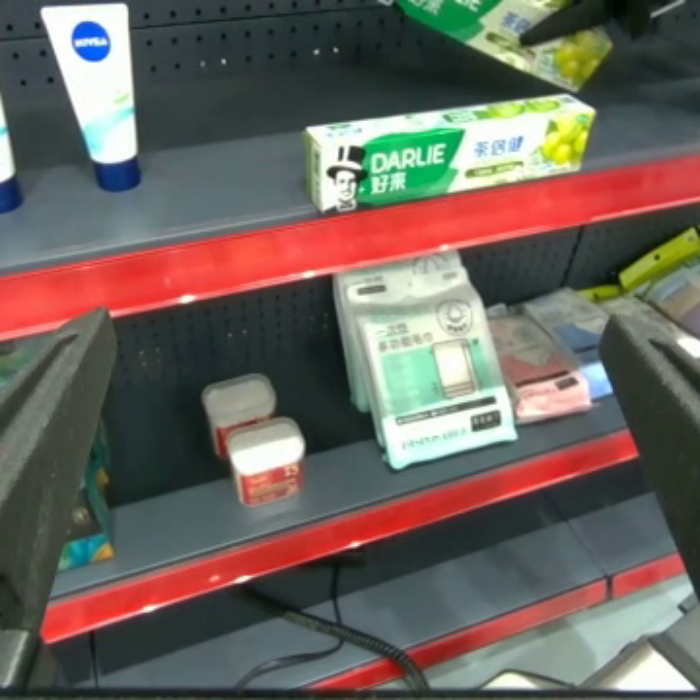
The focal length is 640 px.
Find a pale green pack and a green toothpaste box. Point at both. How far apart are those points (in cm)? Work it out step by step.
Pale green pack: pixel (442, 415), depth ≈ 81.5 cm
Green toothpaste box: pixel (417, 156), depth ≈ 45.7 cm
Gap across the image ≈ 23.6 cm
Depth gap = 81.5 − 45.7 = 35.8 cm
Distance = √(gap across the image² + depth gap²) = √(23.6² + 35.8²) = 42.9 cm
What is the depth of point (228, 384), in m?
0.83
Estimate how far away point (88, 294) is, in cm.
44.0
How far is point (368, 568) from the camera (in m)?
1.13
